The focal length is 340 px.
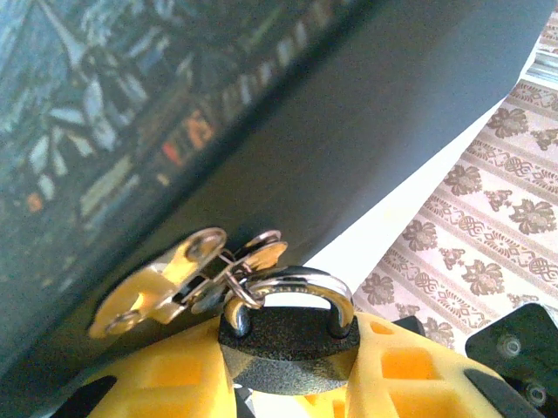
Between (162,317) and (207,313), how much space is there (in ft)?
0.06

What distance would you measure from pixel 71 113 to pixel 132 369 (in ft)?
0.17

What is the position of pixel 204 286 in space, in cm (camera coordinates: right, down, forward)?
(-1.5, 1.5, 6.7)

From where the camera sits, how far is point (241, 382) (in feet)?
0.26

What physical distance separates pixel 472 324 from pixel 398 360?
65.7 cm

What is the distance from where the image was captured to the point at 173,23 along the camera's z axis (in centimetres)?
3.7

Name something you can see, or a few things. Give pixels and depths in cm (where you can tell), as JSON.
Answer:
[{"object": "dark box", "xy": [366, 113]}, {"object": "chrome shackle", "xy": [301, 287], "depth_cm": 6.9}, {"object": "dark grey padlock", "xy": [288, 344], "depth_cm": 7.2}]

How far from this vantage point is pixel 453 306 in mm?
636

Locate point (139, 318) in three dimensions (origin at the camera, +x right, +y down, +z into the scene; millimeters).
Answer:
(-25, 19, 60)

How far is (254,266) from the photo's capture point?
0.235 ft

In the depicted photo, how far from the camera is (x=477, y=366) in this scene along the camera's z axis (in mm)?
64

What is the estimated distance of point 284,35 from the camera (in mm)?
41

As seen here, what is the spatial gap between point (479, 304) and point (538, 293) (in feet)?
0.31

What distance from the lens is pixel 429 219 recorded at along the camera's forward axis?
698mm

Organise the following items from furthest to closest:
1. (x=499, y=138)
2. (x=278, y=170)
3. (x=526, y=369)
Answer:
(x=499, y=138), (x=526, y=369), (x=278, y=170)

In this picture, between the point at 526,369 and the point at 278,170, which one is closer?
the point at 278,170

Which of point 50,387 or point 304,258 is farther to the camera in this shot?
point 304,258

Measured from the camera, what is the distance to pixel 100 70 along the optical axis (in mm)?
38
